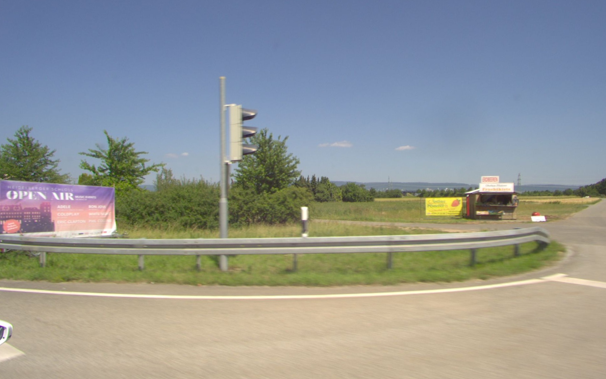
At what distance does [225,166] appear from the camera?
280 inches

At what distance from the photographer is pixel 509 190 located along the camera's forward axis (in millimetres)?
26633

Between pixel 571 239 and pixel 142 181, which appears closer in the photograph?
pixel 571 239

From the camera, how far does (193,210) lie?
19.7m

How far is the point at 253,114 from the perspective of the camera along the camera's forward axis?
7041 millimetres

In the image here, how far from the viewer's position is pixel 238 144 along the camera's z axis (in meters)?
7.04

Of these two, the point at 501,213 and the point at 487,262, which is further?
the point at 501,213

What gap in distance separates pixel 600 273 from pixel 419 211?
3107 centimetres

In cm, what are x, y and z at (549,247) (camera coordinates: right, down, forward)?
(726, 166, 969)

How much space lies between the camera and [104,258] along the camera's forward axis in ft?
27.5

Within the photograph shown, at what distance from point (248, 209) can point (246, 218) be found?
60 centimetres

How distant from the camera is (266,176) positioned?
23072 millimetres

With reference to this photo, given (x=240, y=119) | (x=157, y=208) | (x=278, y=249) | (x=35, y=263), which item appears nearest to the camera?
(x=278, y=249)

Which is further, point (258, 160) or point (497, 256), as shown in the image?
point (258, 160)

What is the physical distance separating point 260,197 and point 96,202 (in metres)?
10.0

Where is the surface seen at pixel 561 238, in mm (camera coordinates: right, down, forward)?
(10085, 1852, 12807)

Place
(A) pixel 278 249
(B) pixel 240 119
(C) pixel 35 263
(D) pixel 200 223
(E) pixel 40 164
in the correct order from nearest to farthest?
(A) pixel 278 249 → (B) pixel 240 119 → (C) pixel 35 263 → (D) pixel 200 223 → (E) pixel 40 164

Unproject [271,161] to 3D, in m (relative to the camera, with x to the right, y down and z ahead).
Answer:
(-2.05, -1.71, 21.24)

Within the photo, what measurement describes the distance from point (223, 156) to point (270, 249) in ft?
7.29

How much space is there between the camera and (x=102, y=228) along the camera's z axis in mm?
12020

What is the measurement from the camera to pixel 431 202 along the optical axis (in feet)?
96.8

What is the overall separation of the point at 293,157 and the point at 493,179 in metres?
16.7

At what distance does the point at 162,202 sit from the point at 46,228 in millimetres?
8769
